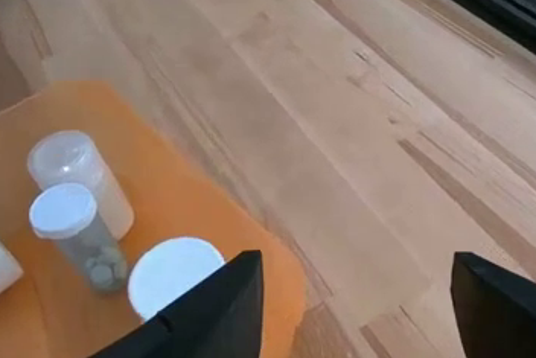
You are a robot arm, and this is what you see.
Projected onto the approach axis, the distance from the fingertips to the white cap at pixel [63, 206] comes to 10.1 centimeters.
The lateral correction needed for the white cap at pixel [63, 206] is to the left.
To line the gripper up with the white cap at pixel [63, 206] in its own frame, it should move 12.1 centimeters to the left and 2.7 centimeters down.
